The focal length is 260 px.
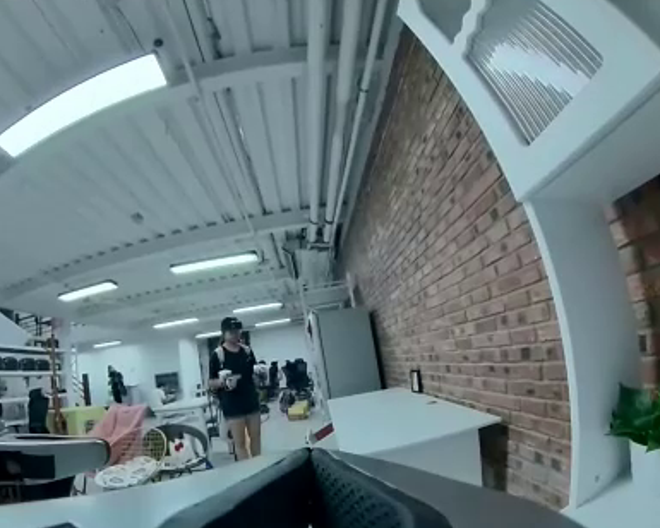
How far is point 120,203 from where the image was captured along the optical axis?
229.3 centimetres

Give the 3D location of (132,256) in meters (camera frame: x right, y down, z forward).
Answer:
(-2.547, -0.214, 2.909)

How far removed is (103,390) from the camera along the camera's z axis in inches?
138.95

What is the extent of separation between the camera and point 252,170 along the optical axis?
248.9cm

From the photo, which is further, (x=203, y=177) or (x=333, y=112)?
(x=203, y=177)

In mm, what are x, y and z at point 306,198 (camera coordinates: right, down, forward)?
(-274, -775, 3067)

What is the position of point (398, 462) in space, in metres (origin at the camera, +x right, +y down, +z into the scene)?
(0.245, 0.647, 0.690)

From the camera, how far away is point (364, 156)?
2159 millimetres

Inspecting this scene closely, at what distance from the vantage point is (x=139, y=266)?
337.4cm

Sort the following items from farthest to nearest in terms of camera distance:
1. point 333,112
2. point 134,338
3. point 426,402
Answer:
point 134,338, point 333,112, point 426,402

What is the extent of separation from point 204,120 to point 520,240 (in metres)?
2.162

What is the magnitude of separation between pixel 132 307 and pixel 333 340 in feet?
12.474

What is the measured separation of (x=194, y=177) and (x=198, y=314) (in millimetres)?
2630

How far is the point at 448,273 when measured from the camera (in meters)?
1.156

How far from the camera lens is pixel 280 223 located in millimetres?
3150

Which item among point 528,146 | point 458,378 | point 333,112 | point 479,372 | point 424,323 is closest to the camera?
point 528,146

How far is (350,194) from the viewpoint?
8.893 feet

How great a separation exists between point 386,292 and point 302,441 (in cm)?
219.9

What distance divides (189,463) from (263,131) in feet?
8.828

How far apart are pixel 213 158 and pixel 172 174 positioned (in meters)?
0.430

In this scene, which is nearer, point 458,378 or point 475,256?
point 475,256

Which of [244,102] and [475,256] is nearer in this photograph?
[475,256]

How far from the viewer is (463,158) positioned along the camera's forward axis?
960 millimetres
